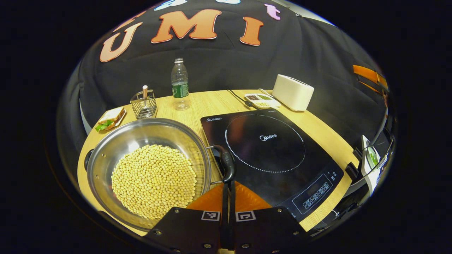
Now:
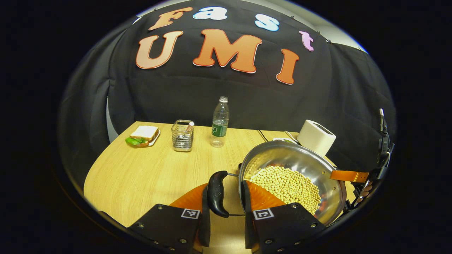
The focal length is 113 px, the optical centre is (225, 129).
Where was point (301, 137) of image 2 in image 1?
[276, 91]
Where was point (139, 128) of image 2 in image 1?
[106, 114]
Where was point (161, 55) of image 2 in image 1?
[121, 45]
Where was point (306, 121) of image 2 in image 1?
[278, 75]
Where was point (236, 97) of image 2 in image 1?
[199, 61]
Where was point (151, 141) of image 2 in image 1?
[117, 122]
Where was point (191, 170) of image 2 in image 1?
hidden
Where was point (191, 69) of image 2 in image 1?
[150, 48]
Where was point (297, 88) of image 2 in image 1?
[265, 49]
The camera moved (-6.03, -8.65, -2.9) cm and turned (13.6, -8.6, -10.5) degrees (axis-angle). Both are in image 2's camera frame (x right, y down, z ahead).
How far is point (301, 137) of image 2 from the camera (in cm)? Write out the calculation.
In image 1: (276, 91)
Lens distortion: too large to triangulate
Depth by eye ≈ 55.0 cm
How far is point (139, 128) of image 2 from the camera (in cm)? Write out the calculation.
In image 1: (106, 114)
Lens distortion: too large to triangulate
Depth by eye ≈ 40.4 cm
